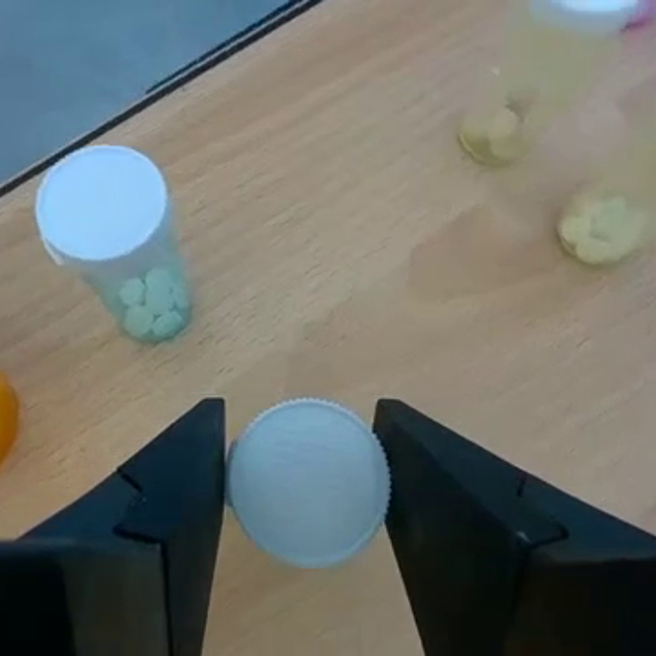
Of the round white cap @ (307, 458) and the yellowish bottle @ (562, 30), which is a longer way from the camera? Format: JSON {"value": "yellowish bottle"}
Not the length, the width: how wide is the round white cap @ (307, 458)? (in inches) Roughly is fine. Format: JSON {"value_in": 1}
